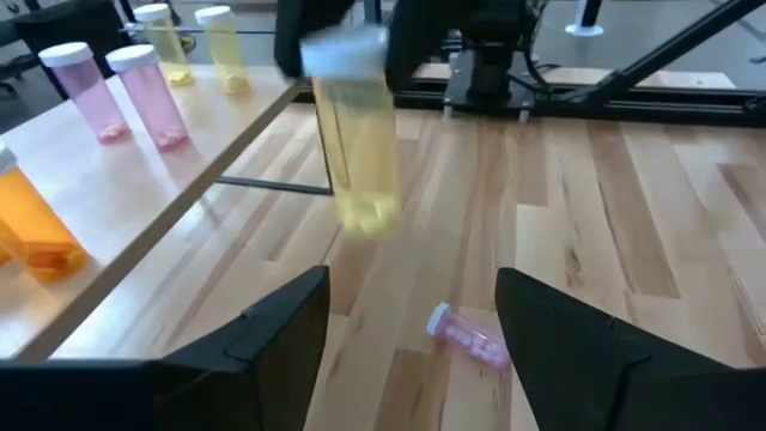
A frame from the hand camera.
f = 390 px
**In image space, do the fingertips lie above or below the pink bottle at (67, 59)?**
Below

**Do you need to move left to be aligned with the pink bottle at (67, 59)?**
Yes

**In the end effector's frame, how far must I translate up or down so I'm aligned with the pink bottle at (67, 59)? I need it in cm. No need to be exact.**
Up 7 cm

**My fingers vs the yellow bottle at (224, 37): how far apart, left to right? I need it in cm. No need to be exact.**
Left 14 cm

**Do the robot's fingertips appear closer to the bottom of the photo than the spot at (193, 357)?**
No

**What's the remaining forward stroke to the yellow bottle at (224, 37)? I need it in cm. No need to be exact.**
23 cm

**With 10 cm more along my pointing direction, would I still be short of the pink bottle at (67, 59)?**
Yes

